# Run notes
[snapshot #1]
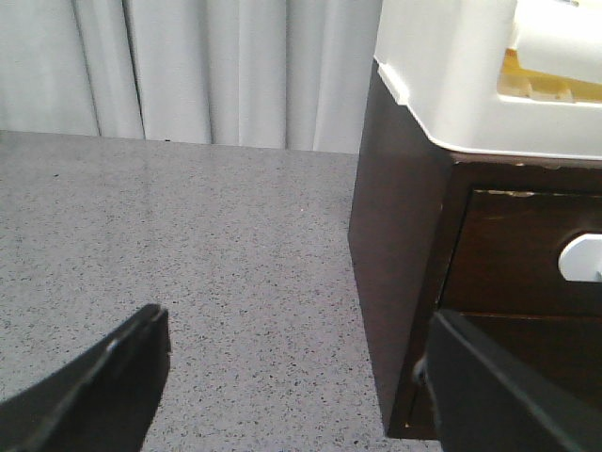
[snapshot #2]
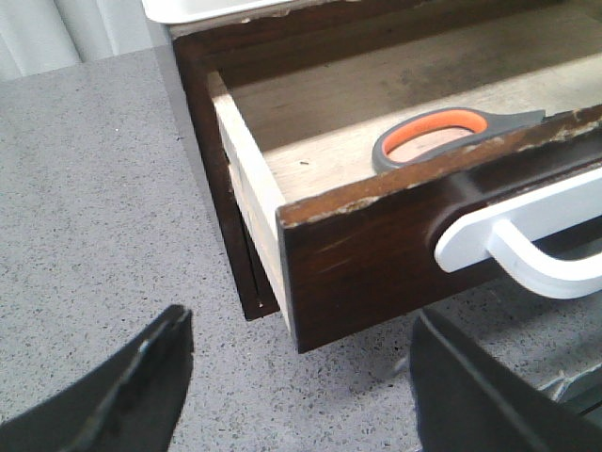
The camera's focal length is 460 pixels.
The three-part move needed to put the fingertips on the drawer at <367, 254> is twenty-three millimetres right, three millimetres up and forty-two millimetres forward.
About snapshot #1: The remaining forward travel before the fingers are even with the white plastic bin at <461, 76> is one hundred twenty-eight millimetres.
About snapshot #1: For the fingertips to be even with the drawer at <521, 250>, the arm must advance one hundred twenty-five millimetres.
